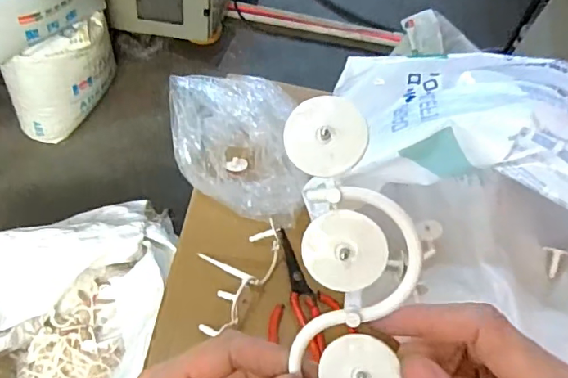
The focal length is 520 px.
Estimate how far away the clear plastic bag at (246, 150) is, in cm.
66.4
